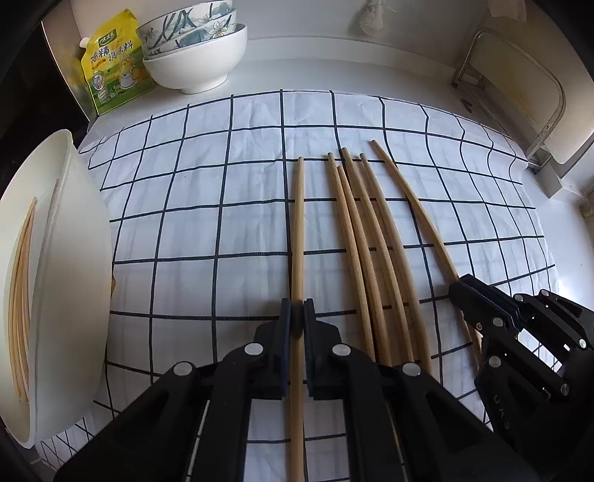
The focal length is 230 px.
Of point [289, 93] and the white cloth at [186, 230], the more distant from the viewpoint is point [289, 93].
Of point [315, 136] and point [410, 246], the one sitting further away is point [315, 136].
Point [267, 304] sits 128 mm from the camera.
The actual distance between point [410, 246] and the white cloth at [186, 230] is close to 157 mm.
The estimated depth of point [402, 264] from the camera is 136 mm.
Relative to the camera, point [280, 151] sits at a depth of 173 mm.
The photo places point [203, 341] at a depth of 118 mm.
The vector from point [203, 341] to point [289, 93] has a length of 210 mm.
